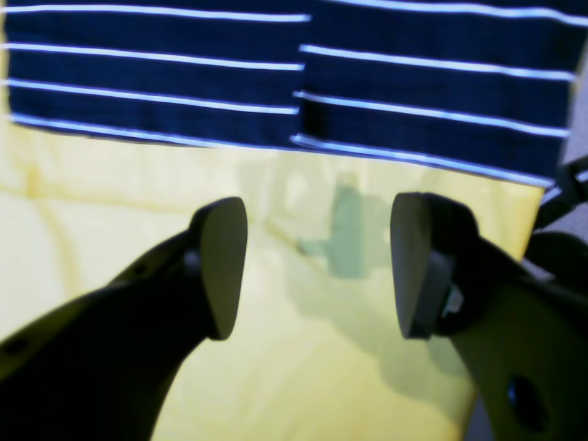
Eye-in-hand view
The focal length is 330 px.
1. Please determine how far apart the T-shirt at (296, 79) and the spot at (397, 105) are. Give it in cm. Round it. Reply in plain English.
About 6 cm.
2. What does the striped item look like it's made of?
It looks like it's made of soft fabric.
3. Report the depth value at the T-shirt at (296, 79). Give it in cm. Round it. Reply in plain English.
It's roughly 20 cm from the lens.
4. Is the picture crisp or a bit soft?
A bit soft and blurry
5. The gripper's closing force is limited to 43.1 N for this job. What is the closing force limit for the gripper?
43.1 N
6. Which is closest to the camera between the spot at (65, 124) and the spot at (48, 236)? Reply in plain English.
The closer one is the spot at (65, 124).
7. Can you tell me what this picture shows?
Two black gripper fingers are held over a pale yellow surface, with dark navy fabric with thin light stripes lying across the top of the view.
